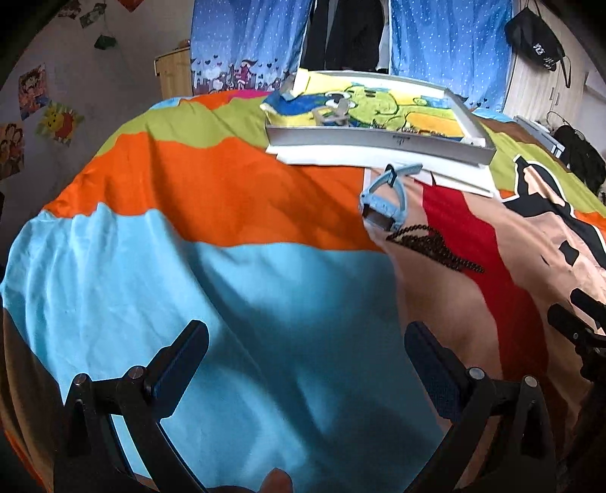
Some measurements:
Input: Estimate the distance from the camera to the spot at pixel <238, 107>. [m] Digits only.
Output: 0.400
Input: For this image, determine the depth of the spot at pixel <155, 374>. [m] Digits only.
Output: 0.062
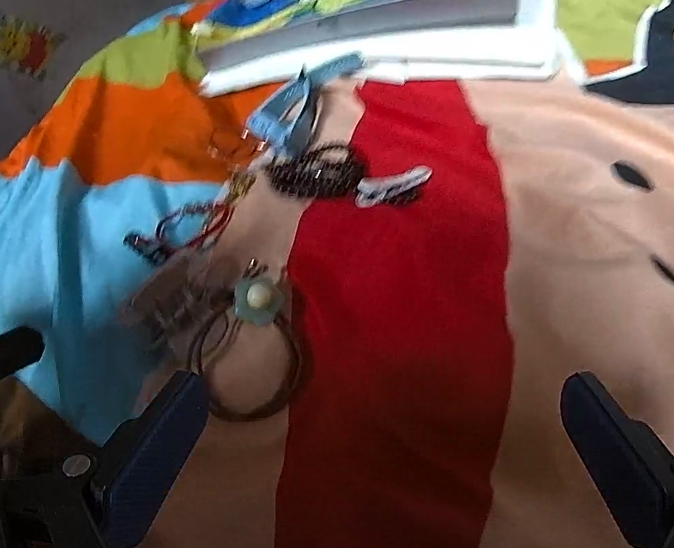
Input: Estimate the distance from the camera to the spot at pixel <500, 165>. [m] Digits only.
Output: 0.256
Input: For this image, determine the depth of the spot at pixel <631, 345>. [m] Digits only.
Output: 0.140
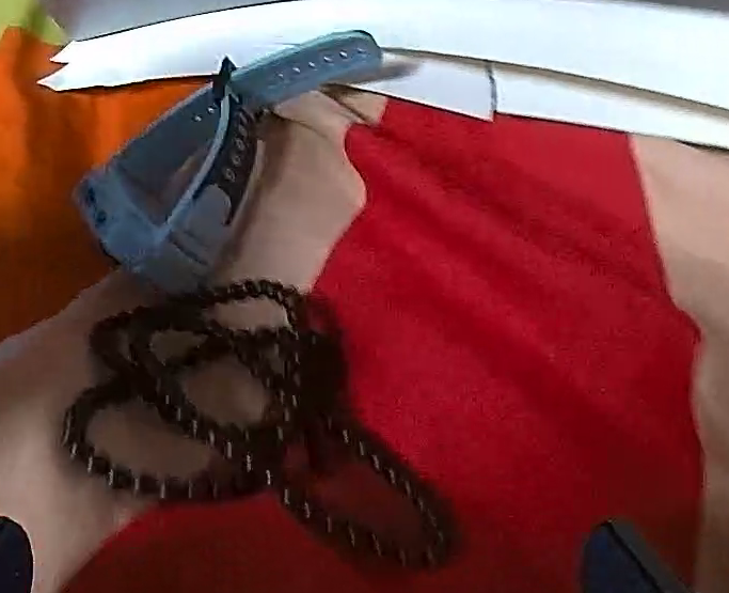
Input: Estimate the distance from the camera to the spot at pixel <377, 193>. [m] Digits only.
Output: 0.202
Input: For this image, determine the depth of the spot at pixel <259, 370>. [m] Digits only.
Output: 0.174
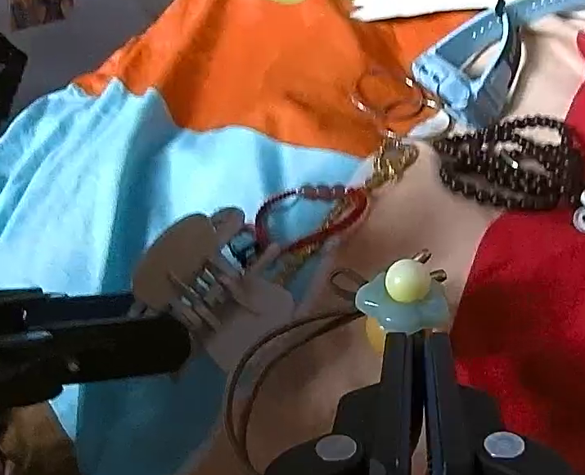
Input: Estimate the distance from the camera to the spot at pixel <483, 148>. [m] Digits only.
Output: 0.233
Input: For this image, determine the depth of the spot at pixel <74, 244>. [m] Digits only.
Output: 0.280
